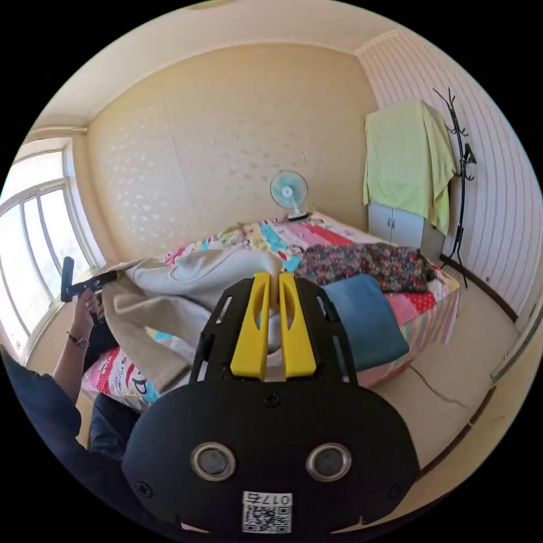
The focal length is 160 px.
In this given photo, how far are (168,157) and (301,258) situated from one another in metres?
1.890

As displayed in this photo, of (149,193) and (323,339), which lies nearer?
(323,339)

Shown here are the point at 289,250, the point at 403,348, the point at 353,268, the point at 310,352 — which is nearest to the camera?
the point at 310,352

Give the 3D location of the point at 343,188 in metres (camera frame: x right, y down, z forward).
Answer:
(0.935, -1.159, 1.749)

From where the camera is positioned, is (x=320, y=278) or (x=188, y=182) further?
(x=188, y=182)

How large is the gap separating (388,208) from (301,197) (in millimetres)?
1129

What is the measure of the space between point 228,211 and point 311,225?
3.285 ft

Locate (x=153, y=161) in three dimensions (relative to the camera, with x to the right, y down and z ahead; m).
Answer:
(-1.382, -1.366, 1.248)

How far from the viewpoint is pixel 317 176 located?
164.7 cm

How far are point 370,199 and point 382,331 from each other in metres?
2.097

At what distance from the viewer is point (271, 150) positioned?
4.720 ft

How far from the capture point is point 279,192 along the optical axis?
145.2 centimetres

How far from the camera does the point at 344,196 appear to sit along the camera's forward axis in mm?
1804

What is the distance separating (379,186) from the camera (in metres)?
1.479

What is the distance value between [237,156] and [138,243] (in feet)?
5.567

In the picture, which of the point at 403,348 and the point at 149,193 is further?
the point at 149,193

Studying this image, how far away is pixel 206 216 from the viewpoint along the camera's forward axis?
1707 millimetres

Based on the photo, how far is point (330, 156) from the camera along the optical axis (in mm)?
1532

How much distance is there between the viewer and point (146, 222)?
1.582m

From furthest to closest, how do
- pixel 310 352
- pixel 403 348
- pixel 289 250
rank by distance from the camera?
pixel 289 250 > pixel 403 348 > pixel 310 352

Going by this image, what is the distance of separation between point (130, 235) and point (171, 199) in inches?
31.82

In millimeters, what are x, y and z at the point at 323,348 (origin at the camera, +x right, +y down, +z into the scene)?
(24, 32, 66)

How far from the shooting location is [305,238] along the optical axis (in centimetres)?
109.4
